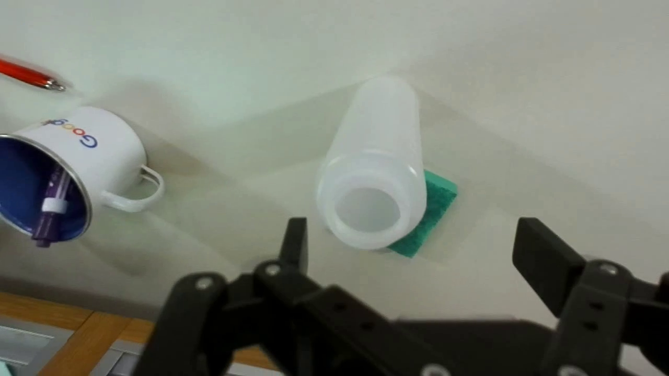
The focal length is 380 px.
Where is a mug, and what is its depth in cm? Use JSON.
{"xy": [89, 142], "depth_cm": 31.4}
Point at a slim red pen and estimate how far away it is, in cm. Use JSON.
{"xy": [12, 69], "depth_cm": 33.7}
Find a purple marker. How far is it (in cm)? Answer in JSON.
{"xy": [54, 205], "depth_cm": 32.0}
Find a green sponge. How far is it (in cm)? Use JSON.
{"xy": [442, 188], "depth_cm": 33.0}
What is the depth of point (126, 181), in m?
0.351
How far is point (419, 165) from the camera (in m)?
0.182
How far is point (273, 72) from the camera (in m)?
0.314
